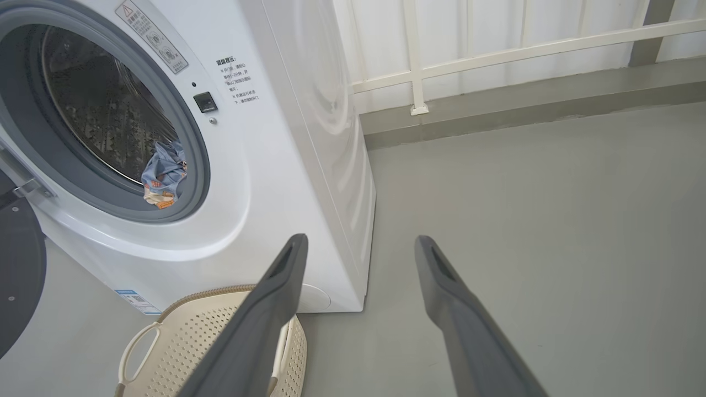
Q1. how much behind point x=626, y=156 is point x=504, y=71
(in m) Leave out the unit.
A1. 0.352

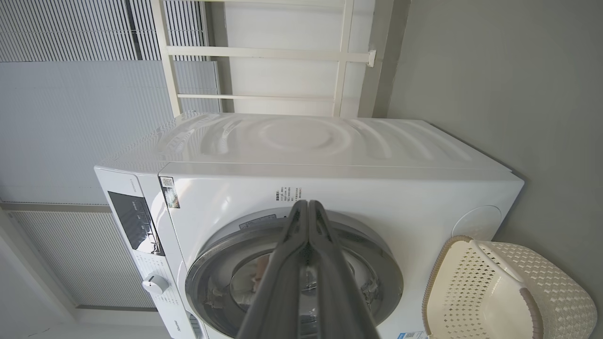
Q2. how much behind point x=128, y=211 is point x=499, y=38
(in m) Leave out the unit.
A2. 0.064

